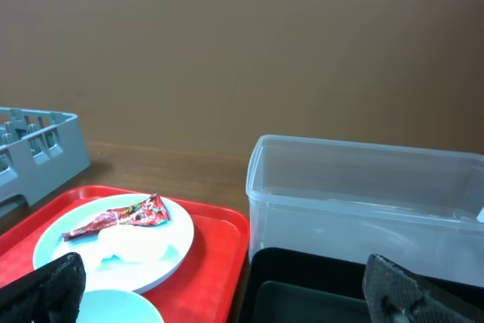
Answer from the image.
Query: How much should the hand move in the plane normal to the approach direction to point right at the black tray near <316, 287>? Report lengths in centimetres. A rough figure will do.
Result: The sideways and vertical offset from the gripper's axis to the black tray near <316, 287> is 10 centimetres right and 18 centimetres down.
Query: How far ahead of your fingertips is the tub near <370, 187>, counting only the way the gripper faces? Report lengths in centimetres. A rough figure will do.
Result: 32 centimetres ahead.
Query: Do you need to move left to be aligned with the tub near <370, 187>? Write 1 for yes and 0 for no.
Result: 0
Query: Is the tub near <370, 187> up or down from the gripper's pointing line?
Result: In the end effector's frame, pointing straight at the tub near <370, 187> requires the gripper to move down.
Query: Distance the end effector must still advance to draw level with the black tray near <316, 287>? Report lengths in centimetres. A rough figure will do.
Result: Still 16 centimetres.
